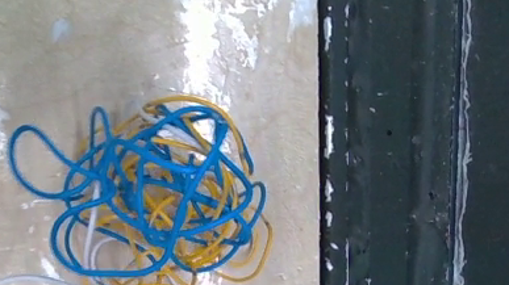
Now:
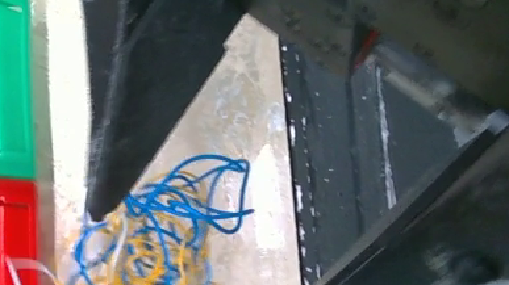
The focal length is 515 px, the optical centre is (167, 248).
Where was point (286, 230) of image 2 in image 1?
[304, 185]
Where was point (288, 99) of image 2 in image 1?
out of view
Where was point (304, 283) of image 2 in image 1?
[326, 265]
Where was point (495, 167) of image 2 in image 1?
moved
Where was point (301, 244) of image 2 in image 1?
[327, 208]
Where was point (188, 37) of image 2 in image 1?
out of view
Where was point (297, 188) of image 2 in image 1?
[328, 120]
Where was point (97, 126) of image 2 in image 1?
moved
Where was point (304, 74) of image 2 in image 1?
out of view
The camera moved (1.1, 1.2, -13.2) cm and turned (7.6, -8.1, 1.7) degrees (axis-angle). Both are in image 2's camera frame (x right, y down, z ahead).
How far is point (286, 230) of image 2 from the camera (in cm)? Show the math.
Same point in image 1: (304, 185)
Lens distortion: small
With the camera's turn undone = (304, 185) rotated by (-7.6, 8.1, -1.7) degrees = (383, 247)
Parallax in x = 383 - 286 = 97 px
Pixels from centre = 383 - 167 = 216 px
Depth = (focal length * move right - pixels from centre * move ahead) / parallax = (515 * 1.1 - 216 * (-13.2)) / 97 = (566.5 - (-2851.2)) / 97 = 3417.7 / 97 = 35.2 cm
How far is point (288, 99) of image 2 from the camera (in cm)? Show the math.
Same point in image 1: out of view, so can't triangulate
Depth by eye: about 34.5 cm
